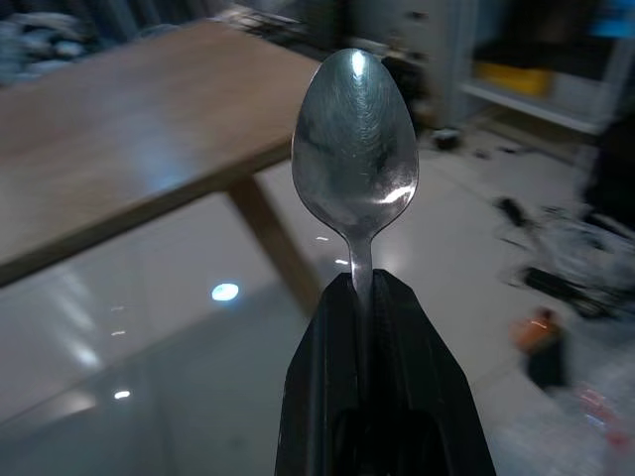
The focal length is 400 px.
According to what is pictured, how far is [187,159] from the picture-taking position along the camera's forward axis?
1.185 ft

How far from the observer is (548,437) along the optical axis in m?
0.73

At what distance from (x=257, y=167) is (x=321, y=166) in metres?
0.23

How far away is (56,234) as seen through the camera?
31.0cm

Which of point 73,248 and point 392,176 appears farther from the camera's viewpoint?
point 73,248

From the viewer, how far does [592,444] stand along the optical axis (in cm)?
68.4

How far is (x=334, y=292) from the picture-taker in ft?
0.30

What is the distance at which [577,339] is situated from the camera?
0.85 metres

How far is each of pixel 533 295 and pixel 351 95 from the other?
1.02 m

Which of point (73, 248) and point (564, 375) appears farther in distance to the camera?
point (564, 375)

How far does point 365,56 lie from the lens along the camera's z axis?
13.6 centimetres

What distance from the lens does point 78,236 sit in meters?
0.31

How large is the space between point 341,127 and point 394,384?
0.254 feet

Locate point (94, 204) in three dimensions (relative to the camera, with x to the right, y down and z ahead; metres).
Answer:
(-0.179, -0.024, 0.333)

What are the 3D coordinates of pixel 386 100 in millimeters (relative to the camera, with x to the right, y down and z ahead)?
(21, -39, 121)

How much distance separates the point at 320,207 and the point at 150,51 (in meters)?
0.80

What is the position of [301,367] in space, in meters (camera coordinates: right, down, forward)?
(-0.003, 0.024, 0.073)

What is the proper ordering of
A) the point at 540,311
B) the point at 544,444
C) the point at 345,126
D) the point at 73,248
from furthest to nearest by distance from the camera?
the point at 540,311 > the point at 544,444 > the point at 73,248 > the point at 345,126

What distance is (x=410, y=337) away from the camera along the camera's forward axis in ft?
0.25

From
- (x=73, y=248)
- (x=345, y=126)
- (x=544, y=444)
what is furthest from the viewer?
(x=544, y=444)

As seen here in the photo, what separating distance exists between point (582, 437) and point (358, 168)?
81.6cm

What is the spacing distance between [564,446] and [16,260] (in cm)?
83.2

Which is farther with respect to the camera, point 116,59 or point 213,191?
point 116,59
